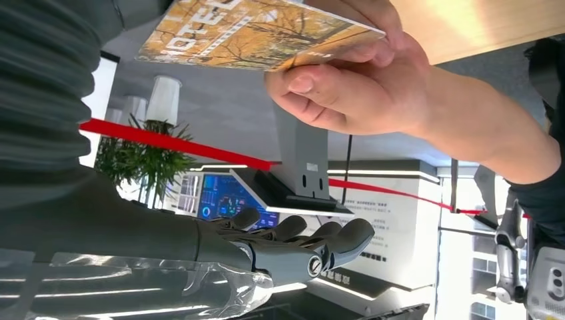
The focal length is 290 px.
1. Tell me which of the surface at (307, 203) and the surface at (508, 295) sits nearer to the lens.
The closer one is the surface at (307, 203).
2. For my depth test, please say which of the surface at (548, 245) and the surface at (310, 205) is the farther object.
It's the surface at (548, 245).
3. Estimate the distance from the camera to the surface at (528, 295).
The camera is 4.7 ft from the surface at (528, 295).
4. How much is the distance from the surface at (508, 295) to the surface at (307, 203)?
Around 4.3 ft.
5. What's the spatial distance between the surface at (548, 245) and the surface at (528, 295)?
My estimate is 0.9 ft.
